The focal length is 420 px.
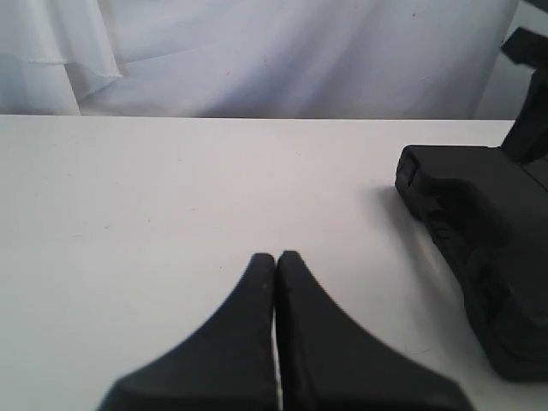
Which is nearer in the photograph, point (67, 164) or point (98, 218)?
point (98, 218)

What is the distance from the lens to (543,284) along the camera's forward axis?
0.296m

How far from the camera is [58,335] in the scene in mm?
325

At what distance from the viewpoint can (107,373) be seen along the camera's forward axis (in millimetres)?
299

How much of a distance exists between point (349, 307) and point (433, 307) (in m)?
0.070

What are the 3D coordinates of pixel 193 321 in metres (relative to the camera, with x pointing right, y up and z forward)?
(-0.063, -0.108, 0.337)

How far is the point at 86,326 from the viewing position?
1.092 feet

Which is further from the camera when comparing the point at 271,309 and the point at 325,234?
the point at 325,234

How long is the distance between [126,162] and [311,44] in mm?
427

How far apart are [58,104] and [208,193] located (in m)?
0.443

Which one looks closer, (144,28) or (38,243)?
(38,243)

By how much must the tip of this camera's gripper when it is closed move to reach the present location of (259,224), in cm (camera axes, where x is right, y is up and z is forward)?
(-1.6, -0.9, 32.6)

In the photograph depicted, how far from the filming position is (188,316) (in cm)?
34.1

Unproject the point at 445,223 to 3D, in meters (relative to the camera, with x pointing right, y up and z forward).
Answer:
(0.162, -0.034, 0.397)

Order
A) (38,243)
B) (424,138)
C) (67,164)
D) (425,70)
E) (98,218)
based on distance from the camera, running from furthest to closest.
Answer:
(425,70) > (424,138) > (67,164) > (98,218) > (38,243)

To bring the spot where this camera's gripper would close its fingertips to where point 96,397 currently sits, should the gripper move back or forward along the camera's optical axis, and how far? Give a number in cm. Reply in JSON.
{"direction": "forward", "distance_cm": 16.4}

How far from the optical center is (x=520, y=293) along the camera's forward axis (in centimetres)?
28.8

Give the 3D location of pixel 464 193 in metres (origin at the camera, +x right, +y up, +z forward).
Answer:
(0.187, -0.006, 0.414)

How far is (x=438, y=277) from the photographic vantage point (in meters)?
0.384

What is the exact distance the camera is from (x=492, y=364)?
302 millimetres

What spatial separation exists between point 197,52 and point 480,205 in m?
0.583

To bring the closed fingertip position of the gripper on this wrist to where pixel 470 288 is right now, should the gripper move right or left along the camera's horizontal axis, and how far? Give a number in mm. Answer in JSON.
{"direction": "right", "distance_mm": 149}

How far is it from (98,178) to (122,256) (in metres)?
0.160

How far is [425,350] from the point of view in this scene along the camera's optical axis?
319 millimetres

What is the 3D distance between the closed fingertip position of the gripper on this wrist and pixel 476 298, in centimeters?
25.1

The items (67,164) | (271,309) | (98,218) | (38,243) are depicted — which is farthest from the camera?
(67,164)

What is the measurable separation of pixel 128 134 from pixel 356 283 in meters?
0.422
